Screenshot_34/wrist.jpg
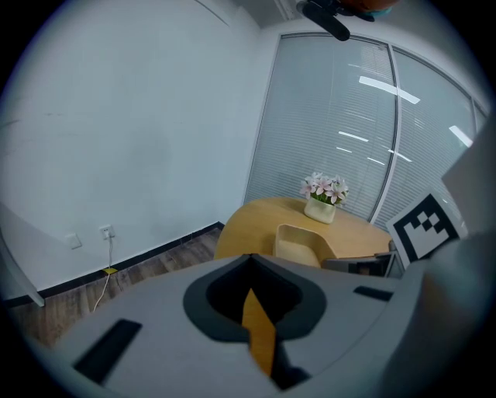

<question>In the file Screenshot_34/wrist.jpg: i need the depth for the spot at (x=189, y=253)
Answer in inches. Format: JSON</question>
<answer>{"estimate_in": 38.5}</answer>
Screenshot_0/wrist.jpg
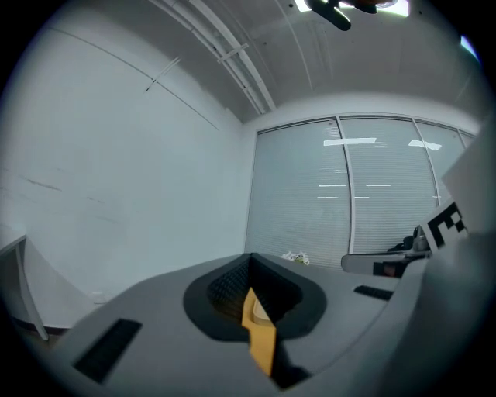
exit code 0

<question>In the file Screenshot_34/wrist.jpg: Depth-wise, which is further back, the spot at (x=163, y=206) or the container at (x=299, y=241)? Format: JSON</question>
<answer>{"estimate": "spot at (x=163, y=206)"}</answer>
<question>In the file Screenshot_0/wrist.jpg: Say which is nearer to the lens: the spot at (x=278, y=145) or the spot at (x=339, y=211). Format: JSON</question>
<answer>{"estimate": "spot at (x=339, y=211)"}</answer>
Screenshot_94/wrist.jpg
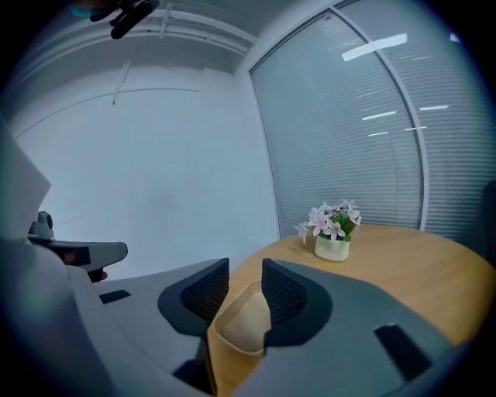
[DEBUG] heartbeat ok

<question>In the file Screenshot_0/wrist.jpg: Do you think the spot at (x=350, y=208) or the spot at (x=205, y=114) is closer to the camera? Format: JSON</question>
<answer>{"estimate": "spot at (x=350, y=208)"}</answer>
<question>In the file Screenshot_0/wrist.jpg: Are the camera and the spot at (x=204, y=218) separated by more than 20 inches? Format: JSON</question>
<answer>{"estimate": true}</answer>
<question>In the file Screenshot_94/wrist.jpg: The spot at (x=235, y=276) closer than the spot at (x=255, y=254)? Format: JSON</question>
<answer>{"estimate": true}</answer>
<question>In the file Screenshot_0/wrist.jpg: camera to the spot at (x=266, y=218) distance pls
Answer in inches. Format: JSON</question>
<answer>{"estimate_in": 48.7}</answer>
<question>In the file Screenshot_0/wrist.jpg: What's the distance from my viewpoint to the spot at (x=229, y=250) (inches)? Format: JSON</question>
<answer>{"estimate_in": 52.2}</answer>
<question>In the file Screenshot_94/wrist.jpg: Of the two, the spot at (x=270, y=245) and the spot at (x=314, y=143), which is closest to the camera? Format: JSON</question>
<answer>{"estimate": "spot at (x=270, y=245)"}</answer>
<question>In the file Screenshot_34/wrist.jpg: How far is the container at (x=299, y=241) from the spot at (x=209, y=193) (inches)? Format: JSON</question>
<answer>{"estimate_in": 37.9}</answer>
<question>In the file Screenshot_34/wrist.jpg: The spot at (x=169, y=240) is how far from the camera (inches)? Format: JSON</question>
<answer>{"estimate_in": 35.2}</answer>
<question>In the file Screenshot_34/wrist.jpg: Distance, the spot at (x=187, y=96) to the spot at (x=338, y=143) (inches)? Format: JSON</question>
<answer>{"estimate_in": 41.9}</answer>
